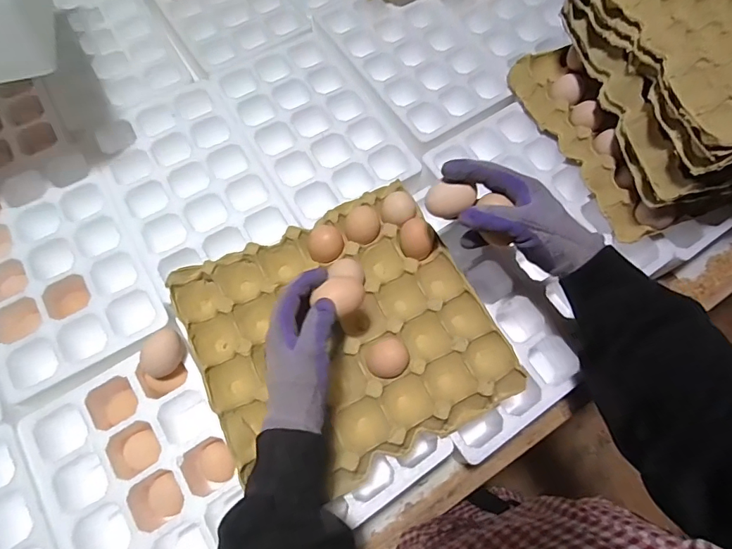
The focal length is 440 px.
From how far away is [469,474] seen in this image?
0.511 metres

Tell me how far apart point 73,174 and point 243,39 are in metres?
0.322

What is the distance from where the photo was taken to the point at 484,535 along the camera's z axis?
12.09 inches

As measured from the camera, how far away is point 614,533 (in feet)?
0.829

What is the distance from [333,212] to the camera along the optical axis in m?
0.516

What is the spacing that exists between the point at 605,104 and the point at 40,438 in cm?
73.8

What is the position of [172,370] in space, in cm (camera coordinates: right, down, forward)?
(-21.1, 10.5, 48.3)

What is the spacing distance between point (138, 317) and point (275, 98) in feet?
1.171

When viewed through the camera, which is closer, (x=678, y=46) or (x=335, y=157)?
(x=678, y=46)

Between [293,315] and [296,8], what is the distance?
58.6cm

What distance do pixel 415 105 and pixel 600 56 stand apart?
237mm

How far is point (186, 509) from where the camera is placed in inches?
17.23

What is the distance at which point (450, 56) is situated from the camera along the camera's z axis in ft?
2.242

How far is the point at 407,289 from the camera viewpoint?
1.690 ft

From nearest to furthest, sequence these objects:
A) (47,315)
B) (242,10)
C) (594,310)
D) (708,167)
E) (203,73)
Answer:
(594,310), (708,167), (47,315), (203,73), (242,10)

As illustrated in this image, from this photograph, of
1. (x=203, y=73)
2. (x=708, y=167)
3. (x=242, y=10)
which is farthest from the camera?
(x=242, y=10)

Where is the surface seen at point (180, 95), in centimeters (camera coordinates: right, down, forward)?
(-26.7, -25.8, 63.6)

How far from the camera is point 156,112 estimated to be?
0.623 meters

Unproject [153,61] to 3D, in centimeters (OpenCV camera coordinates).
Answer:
(-31.9, -32.0, 66.3)

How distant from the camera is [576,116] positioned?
58.7 centimetres

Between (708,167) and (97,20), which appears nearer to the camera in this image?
(708,167)

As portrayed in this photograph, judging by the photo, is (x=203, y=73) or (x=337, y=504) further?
(x=203, y=73)

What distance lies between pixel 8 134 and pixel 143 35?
0.806ft
